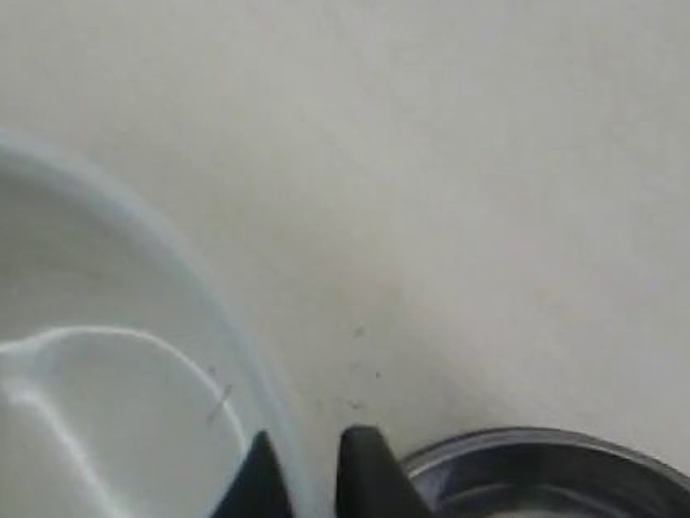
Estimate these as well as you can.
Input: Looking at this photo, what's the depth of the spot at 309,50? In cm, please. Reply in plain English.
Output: It's 32.7 centimeters away.
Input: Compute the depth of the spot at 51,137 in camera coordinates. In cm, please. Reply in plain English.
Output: About 31.9 centimeters.
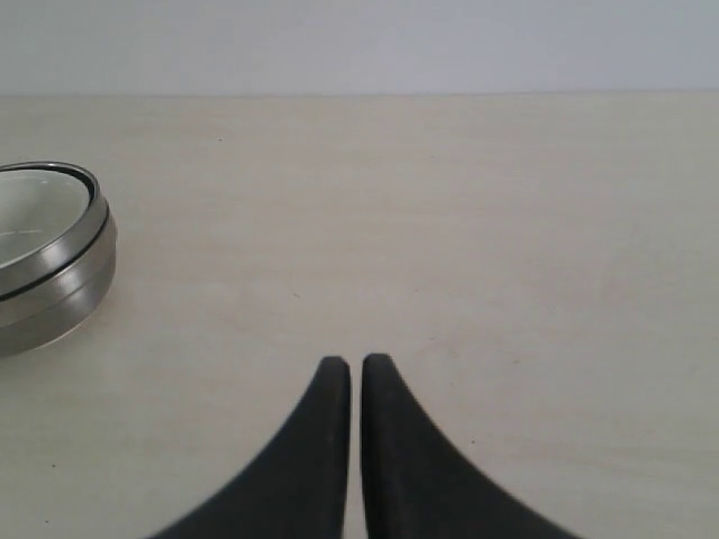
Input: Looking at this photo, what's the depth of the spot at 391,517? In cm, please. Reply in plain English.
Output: It's 6.5 centimeters away.
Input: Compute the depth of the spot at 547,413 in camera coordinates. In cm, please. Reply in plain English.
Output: About 30.4 centimeters.
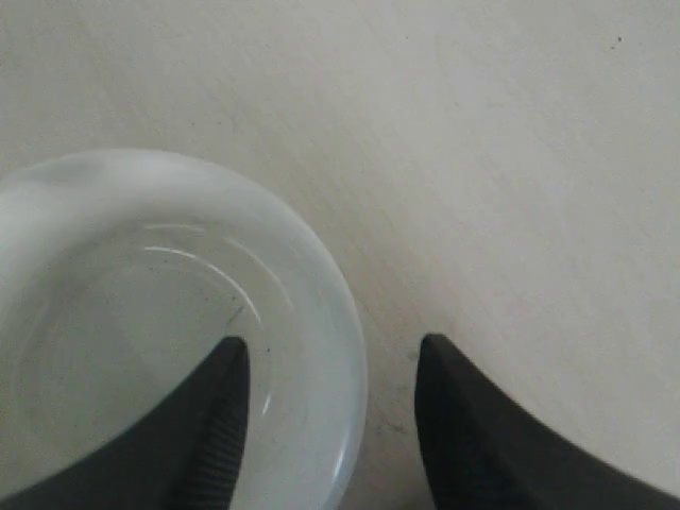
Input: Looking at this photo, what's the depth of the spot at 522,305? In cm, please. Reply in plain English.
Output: It's 22.1 centimeters away.
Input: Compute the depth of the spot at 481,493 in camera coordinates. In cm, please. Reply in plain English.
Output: About 7.6 centimeters.
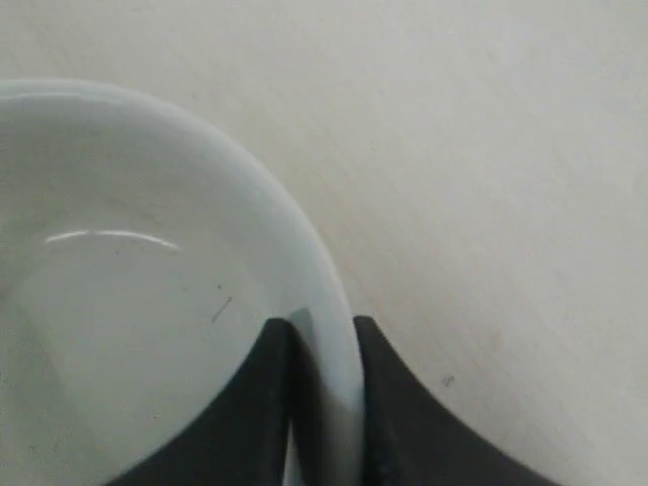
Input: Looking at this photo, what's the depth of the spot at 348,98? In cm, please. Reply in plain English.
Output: It's 16.0 centimeters away.
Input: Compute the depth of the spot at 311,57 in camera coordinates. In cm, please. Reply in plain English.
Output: About 16.0 centimeters.
